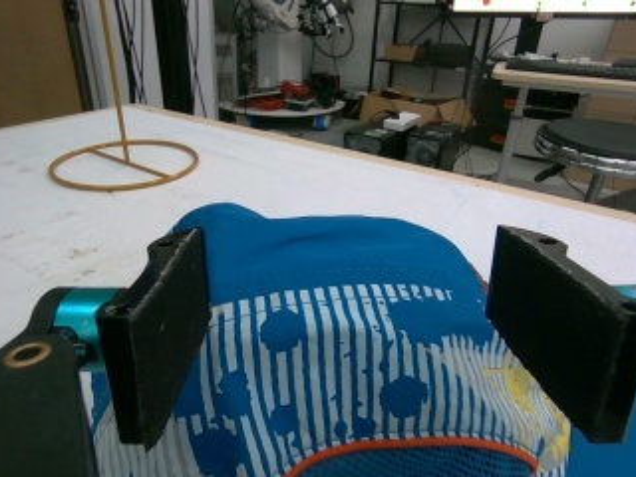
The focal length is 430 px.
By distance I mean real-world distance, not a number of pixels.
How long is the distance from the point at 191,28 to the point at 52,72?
2.476 feet

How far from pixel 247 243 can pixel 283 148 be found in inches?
18.41

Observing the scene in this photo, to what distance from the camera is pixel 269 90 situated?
10.258ft

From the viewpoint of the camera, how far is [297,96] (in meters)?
3.047

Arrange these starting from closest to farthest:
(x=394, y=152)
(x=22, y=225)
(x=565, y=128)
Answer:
(x=22, y=225) → (x=565, y=128) → (x=394, y=152)

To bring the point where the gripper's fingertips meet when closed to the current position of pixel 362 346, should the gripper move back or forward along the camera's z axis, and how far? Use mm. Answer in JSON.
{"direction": "back", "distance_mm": 22}

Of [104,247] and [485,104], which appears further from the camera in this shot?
[485,104]

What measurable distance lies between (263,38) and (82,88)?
155.4cm

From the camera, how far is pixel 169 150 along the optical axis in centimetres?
54.5

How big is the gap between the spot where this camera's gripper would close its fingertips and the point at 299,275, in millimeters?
16

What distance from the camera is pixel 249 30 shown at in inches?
122.94

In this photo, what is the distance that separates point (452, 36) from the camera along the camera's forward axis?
3.119m

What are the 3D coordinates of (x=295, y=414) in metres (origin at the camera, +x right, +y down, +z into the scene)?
(-0.005, 0.035, 0.086)

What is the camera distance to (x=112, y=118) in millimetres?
671

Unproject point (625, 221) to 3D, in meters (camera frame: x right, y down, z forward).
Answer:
(0.290, -0.016, 0.415)

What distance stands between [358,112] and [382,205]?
10.157ft

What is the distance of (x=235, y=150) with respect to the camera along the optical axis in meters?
0.551

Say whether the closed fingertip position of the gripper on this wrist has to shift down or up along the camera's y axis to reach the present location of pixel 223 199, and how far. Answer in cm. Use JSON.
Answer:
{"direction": "up", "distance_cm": 4.4}

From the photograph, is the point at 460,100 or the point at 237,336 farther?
the point at 460,100

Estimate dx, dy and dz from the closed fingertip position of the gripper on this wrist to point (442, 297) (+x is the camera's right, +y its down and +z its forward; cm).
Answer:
(2.8, 0.9, 0.4)

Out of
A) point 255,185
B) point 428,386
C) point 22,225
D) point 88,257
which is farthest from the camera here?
point 255,185

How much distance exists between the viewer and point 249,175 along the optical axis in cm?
47.4

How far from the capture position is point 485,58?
114.84 inches

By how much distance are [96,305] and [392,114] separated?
6.303 feet

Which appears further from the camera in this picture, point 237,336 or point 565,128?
point 565,128

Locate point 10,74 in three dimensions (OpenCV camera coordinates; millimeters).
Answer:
(-1234, -659, 1680)
